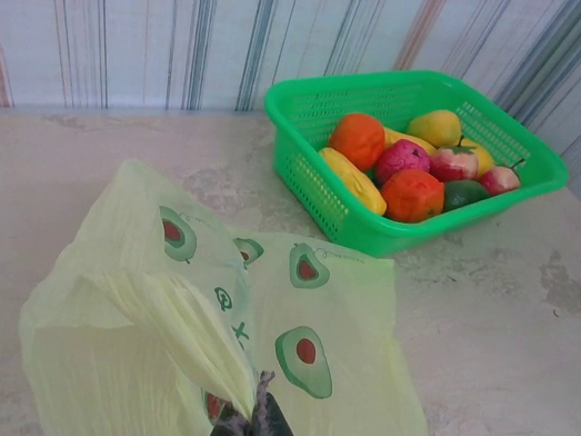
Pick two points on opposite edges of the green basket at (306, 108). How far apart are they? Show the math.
True span: about 37.4 cm
Edge pixels: (278, 174), (549, 148)
Span in pixels = sqrt((549 - 278)^2 + (174 - 148)^2) = 272 px
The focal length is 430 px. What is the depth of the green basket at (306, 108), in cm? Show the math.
Depth = focal length * true span / span in pixels = 430 * 37.4 / 272 = 59.1 cm
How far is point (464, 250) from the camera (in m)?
0.564
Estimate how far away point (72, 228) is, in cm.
44.9
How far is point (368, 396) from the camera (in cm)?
33.7
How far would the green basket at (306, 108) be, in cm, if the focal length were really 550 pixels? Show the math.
Depth = focal length * true span / span in pixels = 550 * 37.4 / 272 = 75.6 cm
